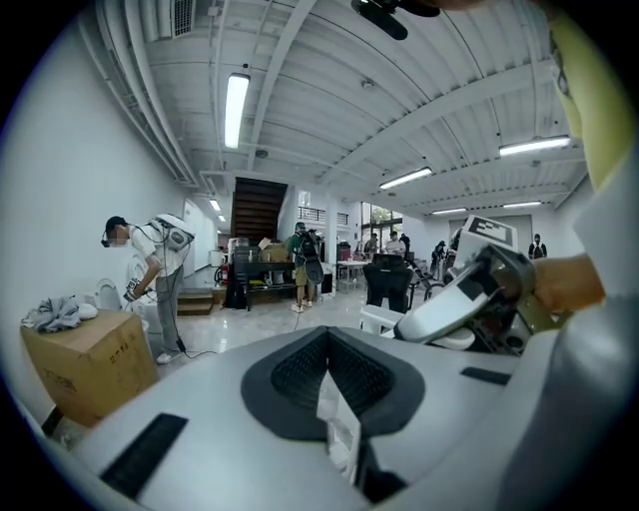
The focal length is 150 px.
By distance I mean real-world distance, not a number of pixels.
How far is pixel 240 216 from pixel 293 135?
2778mm

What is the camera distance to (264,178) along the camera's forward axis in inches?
114.82

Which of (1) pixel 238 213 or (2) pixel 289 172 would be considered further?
(1) pixel 238 213

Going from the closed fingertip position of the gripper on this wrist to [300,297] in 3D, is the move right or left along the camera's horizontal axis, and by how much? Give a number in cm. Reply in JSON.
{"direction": "left", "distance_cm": 41.9}

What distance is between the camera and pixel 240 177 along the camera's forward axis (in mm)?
2996

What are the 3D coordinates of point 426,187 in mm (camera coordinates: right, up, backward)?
(2800, 1845, -3446)

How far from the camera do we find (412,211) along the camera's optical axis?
16.374 feet

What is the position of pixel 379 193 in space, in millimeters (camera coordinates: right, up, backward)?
(1675, 1845, -4176)

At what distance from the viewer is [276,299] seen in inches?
121.12

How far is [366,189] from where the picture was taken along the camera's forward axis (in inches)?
155.94

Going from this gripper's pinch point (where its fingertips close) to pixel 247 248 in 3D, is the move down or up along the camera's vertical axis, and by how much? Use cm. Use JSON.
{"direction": "up", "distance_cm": 19.3}

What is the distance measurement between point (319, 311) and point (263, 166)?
10.234 ft

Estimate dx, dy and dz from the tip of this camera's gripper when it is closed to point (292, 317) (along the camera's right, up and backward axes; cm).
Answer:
(-51.4, -95.9, -218.0)

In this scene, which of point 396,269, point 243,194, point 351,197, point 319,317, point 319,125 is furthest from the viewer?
point 351,197

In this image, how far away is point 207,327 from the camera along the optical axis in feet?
5.351

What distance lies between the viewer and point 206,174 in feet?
7.768

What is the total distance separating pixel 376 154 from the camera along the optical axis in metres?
2.396

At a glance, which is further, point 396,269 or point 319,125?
point 319,125

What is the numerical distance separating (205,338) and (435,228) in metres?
7.436

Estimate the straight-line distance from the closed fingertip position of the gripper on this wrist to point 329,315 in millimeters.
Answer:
2523

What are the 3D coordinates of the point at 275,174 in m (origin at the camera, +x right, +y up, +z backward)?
(-1.094, 1.822, -3.085)

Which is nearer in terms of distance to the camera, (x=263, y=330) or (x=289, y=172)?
(x=263, y=330)

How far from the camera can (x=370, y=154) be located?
2.199 m

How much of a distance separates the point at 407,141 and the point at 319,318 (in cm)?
322.2

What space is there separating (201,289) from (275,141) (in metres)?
3.034

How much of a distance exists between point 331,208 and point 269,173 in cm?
169.0

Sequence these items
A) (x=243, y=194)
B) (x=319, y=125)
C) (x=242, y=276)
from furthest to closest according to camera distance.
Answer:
(x=243, y=194)
(x=242, y=276)
(x=319, y=125)
